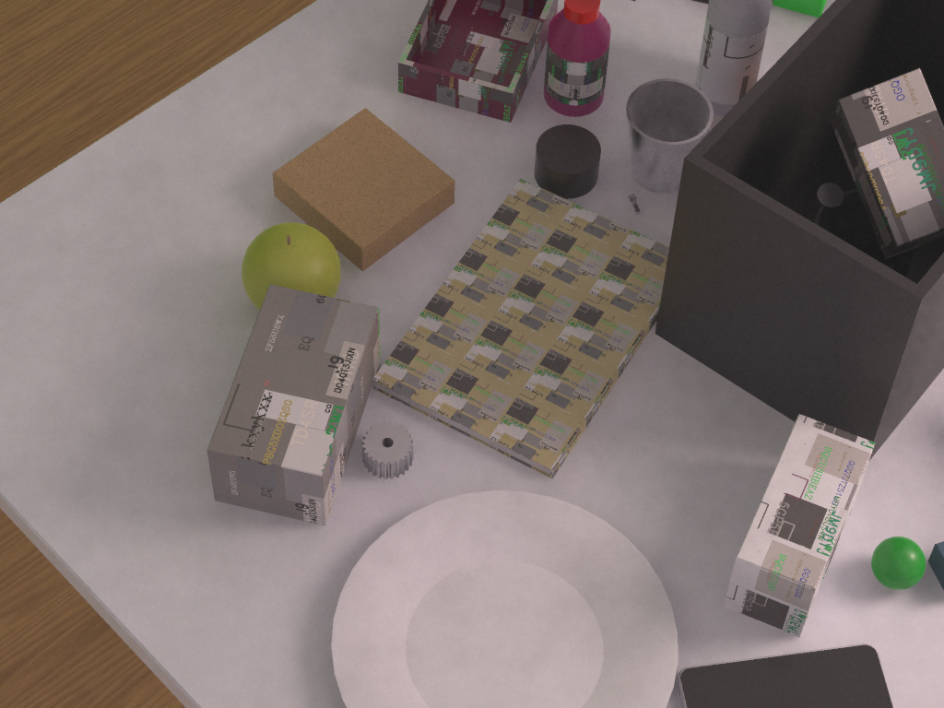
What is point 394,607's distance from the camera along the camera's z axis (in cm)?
153.5

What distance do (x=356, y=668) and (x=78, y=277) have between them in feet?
1.41

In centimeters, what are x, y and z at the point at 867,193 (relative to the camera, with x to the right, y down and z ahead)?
(29.9, -12.1, 157.7)

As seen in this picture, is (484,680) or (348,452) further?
(348,452)

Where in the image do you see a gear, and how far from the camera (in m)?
[387,450], 1.596 m

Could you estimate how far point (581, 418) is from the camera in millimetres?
1628

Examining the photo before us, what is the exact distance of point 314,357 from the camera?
5.187 feet

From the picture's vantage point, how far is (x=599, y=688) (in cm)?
150.6

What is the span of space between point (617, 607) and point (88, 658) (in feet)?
2.73

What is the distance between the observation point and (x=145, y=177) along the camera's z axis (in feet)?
5.81

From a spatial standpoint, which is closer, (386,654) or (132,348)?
(386,654)

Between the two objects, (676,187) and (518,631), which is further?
(676,187)

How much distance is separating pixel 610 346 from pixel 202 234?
13.96 inches

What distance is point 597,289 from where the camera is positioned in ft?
5.57

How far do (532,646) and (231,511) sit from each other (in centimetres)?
25.3

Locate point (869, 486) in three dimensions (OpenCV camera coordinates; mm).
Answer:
(307, 102, 1614)

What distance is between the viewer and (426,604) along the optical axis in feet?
5.06

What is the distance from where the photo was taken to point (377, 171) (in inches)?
68.50
